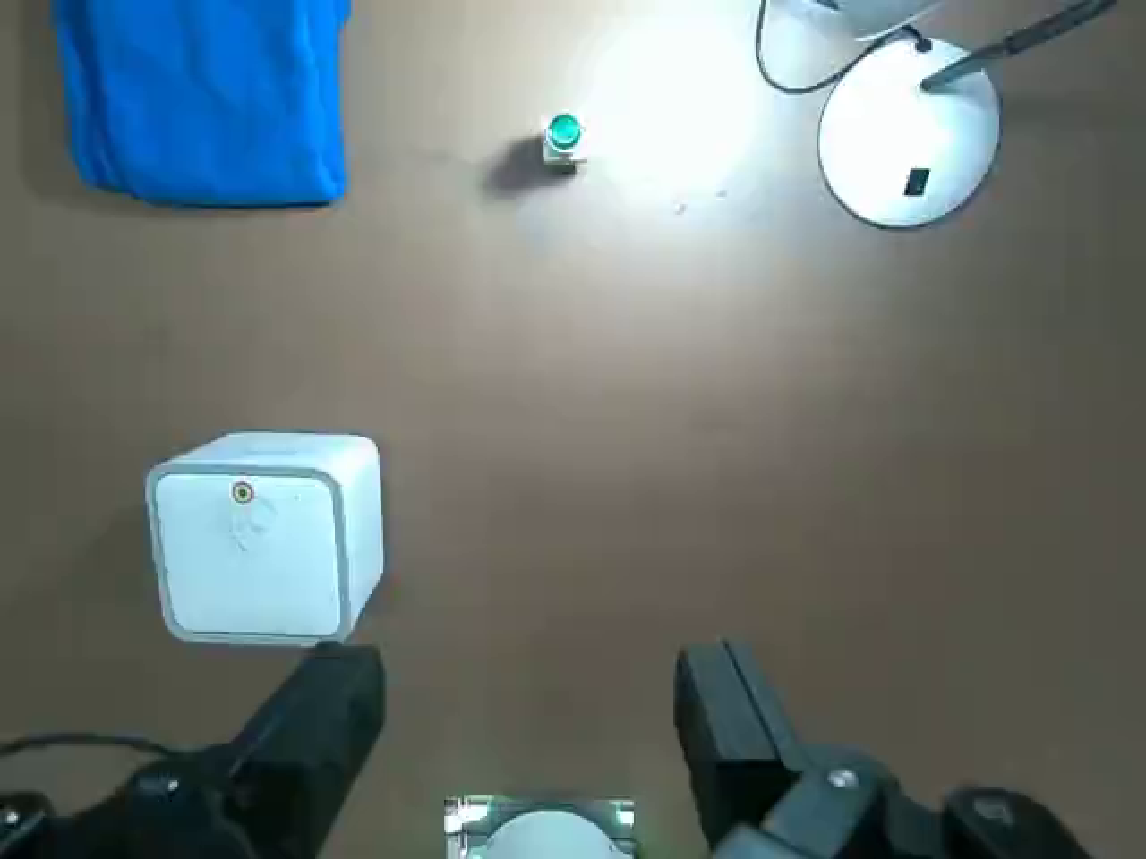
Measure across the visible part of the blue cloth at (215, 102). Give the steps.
True size ≈ 21.2 cm
Endpoints: (67, 102), (337, 102)
Apparent size = 337 − 67 = 270 px
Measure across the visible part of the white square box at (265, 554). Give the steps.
True size ≈ 17.0 cm
Endpoints: (265, 433), (265, 643)
Apparent size = 643 − 433 = 210 px
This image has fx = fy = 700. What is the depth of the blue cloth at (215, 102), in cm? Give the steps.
Depth = focal length × true size / apparent size = 700 × 21.2 / 270 = 55.0 cm
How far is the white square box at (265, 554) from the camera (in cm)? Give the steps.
Depth = focal length × true size / apparent size = 700 × 17.0 / 210 = 56.7 cm
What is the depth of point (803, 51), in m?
0.537
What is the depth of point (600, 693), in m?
0.687
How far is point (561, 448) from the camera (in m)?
0.622
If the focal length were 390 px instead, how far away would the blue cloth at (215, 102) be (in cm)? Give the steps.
Depth = focal length × true size / apparent size = 390 × 21.2 / 270 = 30.6 cm
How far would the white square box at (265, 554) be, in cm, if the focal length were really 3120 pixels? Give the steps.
Depth = focal length × true size / apparent size = 3120 × 17.0 / 210 = 252.6 cm
